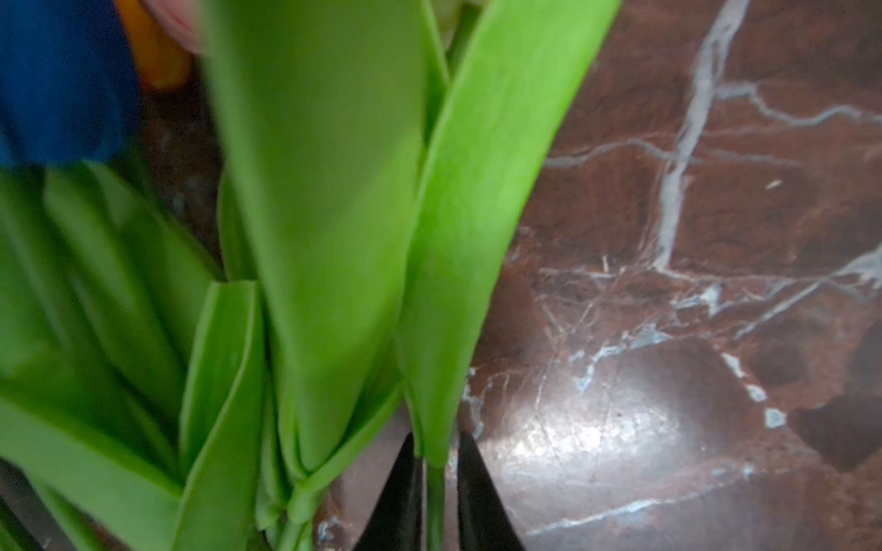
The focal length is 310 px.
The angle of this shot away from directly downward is 13°.
